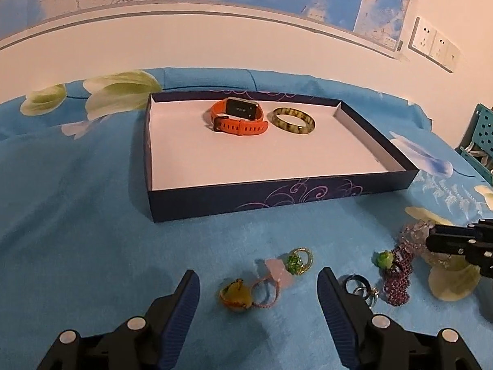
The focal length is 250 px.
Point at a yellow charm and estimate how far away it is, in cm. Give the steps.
Position in the image: (236, 297)
Endpoints: (229, 284), (246, 310)
Apparent span = sqrt((246 - 229)^2 + (310 - 284)^2) = 31 px
Actual span: about 1.9 cm
Distance from the camera = focal length * actual span / apparent span = 250 * 1.9 / 31 = 15.3 cm
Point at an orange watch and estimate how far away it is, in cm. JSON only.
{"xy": [245, 123], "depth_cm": 26.9}
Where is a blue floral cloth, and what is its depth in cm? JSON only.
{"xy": [46, 240], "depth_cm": 13.8}
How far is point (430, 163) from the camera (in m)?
0.36
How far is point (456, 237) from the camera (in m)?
0.18
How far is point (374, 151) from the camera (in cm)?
32.2
